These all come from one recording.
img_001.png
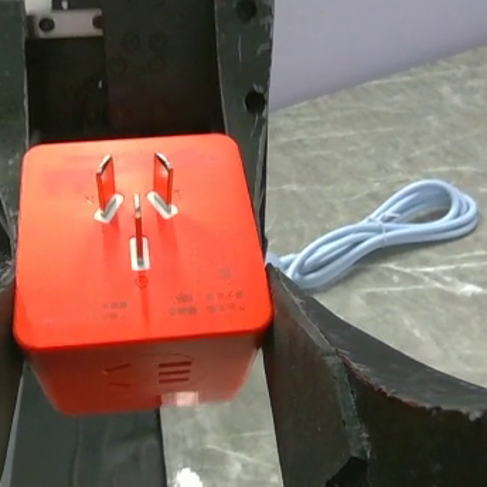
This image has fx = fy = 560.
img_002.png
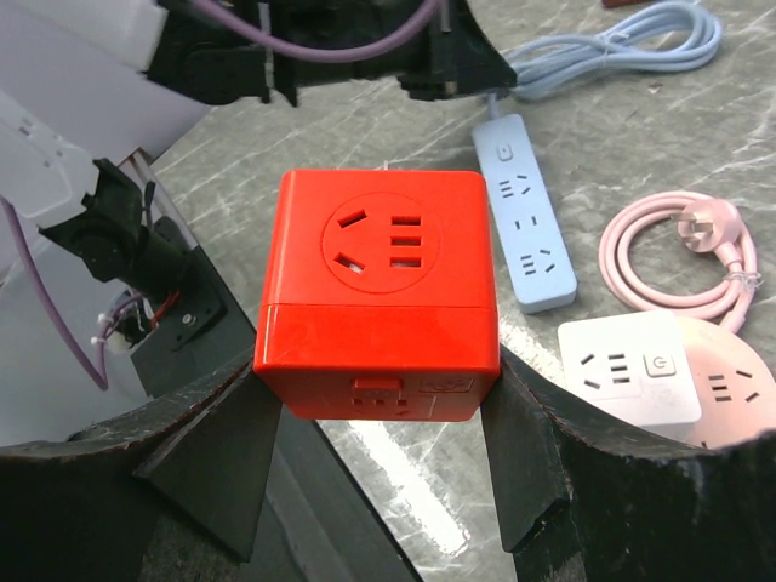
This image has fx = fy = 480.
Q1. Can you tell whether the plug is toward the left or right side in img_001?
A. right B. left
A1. B. left

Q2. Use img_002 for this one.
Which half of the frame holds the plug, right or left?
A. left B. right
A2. B. right

